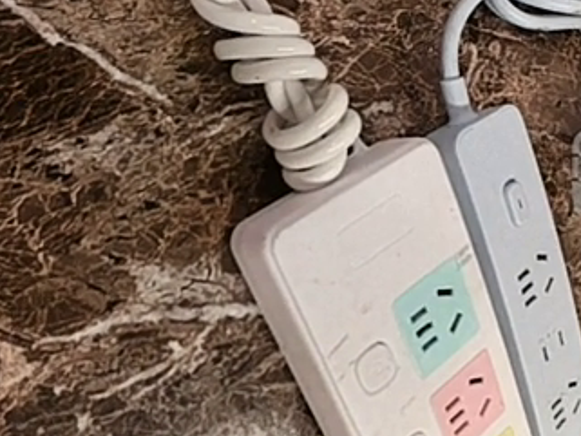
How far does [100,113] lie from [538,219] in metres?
0.181

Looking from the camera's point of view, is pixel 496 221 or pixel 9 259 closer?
pixel 9 259

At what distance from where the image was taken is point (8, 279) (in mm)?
175

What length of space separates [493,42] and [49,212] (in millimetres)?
211

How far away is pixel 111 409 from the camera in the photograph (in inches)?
7.51

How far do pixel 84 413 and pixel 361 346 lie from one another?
93mm

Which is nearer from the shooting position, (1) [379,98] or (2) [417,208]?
(2) [417,208]

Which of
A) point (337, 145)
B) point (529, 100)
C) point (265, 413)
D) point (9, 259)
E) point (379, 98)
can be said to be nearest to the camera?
point (9, 259)

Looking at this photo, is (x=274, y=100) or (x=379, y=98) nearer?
(x=274, y=100)

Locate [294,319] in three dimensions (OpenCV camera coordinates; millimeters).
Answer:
(1, 31, 191)

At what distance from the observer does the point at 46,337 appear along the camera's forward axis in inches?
7.10

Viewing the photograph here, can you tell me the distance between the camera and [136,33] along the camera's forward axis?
193 millimetres

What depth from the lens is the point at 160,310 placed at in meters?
0.199

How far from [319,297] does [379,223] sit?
33 millimetres

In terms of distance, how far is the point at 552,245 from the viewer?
0.257m

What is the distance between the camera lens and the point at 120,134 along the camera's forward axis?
0.191m

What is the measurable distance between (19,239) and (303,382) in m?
0.108

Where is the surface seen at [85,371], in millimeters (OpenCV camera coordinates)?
(-65, 49, 187)

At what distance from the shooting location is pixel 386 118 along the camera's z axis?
0.244m

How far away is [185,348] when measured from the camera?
0.668 feet

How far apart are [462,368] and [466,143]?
85mm

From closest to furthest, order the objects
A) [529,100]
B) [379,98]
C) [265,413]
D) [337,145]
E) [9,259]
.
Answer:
[9,259] < [337,145] < [265,413] < [379,98] < [529,100]

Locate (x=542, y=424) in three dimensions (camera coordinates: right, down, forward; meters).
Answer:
(0.115, 0.094, 0.258)
